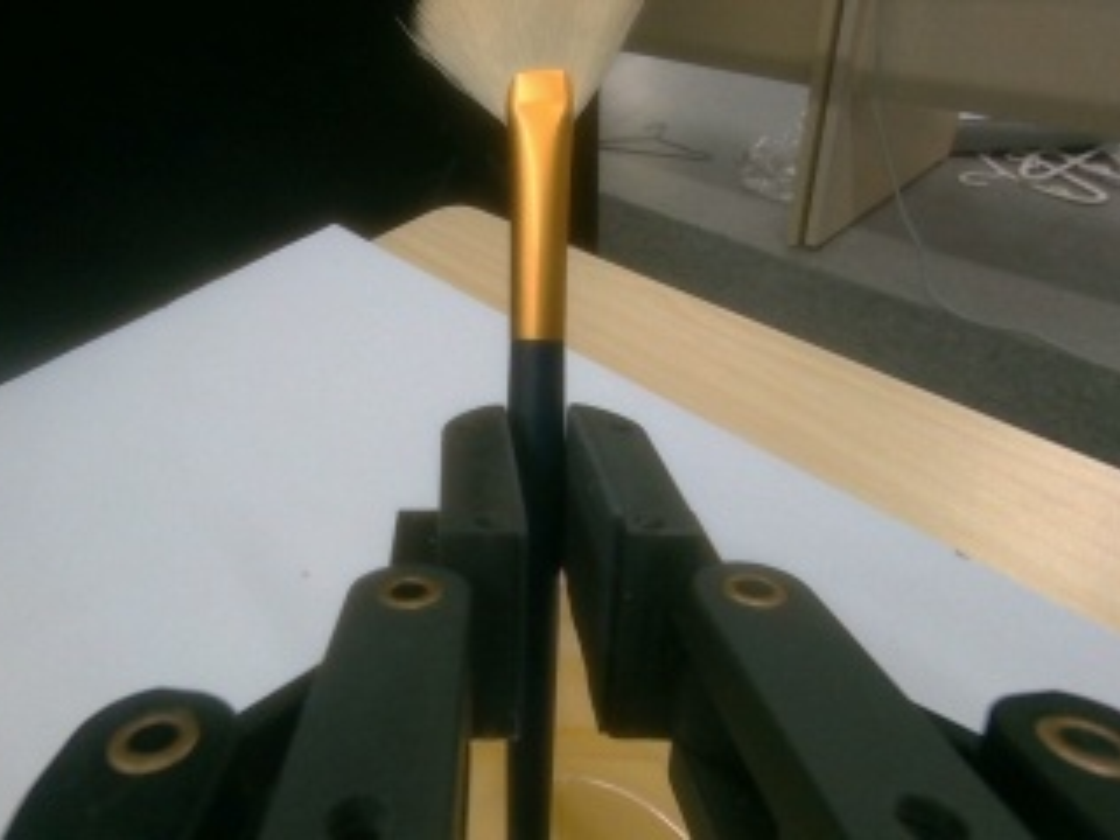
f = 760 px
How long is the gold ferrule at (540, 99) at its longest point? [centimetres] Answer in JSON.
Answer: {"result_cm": 3.0}
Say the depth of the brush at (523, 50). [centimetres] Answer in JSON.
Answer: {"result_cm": 8.7}
